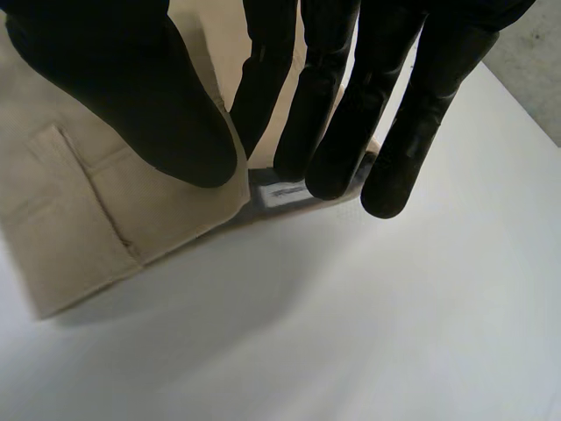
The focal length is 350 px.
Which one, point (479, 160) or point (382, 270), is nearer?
point (382, 270)

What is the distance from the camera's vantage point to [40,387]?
15.4cm

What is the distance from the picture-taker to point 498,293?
0.323 m

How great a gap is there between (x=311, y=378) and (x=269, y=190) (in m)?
0.130

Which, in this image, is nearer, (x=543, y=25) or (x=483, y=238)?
(x=483, y=238)

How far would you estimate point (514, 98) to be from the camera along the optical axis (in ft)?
1.945

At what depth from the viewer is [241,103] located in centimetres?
14.7

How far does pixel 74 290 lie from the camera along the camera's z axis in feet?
0.564

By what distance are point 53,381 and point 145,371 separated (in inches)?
1.58

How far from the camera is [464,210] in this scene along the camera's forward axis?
14.15 inches

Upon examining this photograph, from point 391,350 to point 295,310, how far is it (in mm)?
79

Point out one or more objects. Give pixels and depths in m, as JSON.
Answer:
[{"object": "small white label", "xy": [285, 194], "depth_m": 0.264}]

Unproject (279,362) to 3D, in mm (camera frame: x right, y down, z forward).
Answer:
(1, 92, 204)

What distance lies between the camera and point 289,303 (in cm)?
22.5

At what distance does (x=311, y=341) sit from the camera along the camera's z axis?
219mm

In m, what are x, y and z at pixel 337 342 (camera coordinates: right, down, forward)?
(0.040, 0.089, 0.227)

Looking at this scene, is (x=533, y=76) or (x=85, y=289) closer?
(x=85, y=289)

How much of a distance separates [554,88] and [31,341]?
743mm
